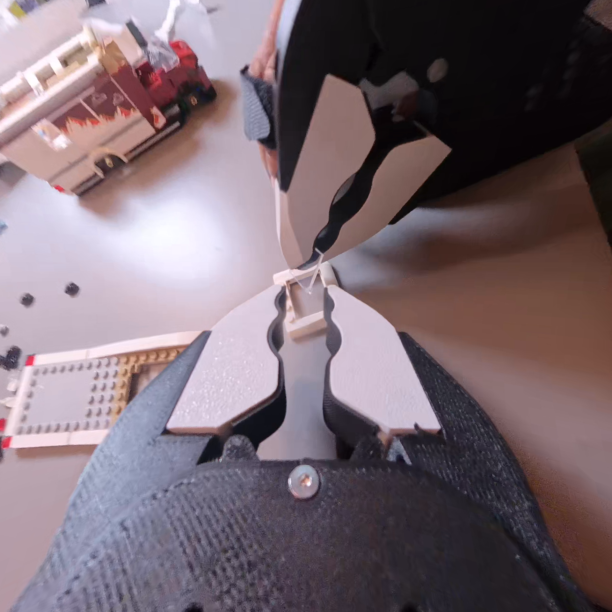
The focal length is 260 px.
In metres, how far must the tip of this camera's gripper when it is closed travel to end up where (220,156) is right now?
0.176

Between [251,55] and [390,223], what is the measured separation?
28.6cm

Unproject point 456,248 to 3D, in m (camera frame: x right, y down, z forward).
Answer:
(0.094, -0.036, 0.160)

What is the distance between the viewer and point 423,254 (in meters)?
0.164

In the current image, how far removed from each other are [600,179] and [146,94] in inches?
13.69

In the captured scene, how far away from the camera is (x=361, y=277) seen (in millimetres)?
168

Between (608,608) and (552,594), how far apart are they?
123 mm

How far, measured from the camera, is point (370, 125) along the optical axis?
0.302ft

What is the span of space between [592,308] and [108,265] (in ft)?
1.101

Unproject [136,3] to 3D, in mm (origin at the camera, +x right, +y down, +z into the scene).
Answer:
(-252, -449, 381)

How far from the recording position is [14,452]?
185 mm

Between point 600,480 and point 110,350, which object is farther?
point 110,350

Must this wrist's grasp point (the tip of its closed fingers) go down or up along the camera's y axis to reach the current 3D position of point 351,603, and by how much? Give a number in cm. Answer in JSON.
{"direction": "down", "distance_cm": 5.2}

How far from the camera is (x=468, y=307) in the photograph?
0.148 metres

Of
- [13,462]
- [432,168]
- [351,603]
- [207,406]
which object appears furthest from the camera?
[13,462]

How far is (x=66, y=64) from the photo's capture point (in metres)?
0.228

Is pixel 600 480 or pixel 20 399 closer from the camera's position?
pixel 600 480

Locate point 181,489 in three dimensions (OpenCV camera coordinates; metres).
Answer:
(-0.023, 0.035, 0.048)

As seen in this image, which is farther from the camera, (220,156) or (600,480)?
(220,156)

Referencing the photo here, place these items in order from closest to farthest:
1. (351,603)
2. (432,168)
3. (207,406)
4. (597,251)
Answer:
(351,603)
(207,406)
(432,168)
(597,251)

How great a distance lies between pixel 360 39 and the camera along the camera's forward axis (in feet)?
0.240

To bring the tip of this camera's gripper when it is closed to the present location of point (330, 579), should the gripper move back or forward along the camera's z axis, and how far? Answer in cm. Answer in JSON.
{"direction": "back", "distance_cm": 10.5}

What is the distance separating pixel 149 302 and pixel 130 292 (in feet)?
0.078

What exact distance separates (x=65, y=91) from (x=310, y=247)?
0.249 m

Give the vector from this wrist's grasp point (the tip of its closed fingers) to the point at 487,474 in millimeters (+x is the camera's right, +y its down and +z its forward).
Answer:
(39, 45, -89)

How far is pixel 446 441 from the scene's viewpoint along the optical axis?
61 millimetres

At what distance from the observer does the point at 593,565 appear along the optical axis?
105 mm
